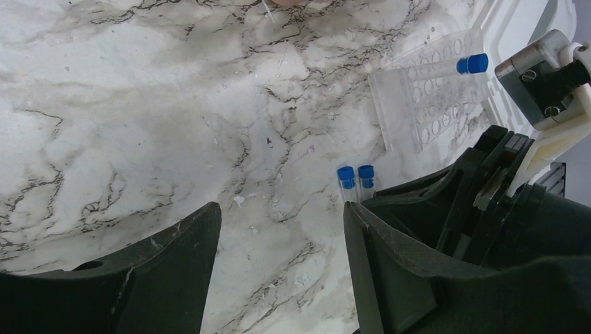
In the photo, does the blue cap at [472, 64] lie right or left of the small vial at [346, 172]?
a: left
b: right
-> b
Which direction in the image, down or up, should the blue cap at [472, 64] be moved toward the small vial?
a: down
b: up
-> a
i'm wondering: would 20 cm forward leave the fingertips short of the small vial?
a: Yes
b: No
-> b
